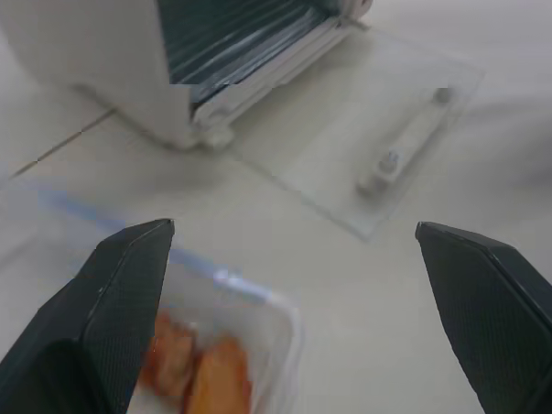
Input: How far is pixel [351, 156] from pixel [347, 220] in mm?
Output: about 58 mm
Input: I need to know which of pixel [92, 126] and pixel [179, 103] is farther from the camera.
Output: pixel [92, 126]
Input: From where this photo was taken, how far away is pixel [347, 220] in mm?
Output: about 249 mm
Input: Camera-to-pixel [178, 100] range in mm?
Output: about 245 mm
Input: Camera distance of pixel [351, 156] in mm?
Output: about 279 mm
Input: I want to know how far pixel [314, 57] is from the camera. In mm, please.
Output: about 312 mm
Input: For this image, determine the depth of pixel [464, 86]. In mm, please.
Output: about 331 mm
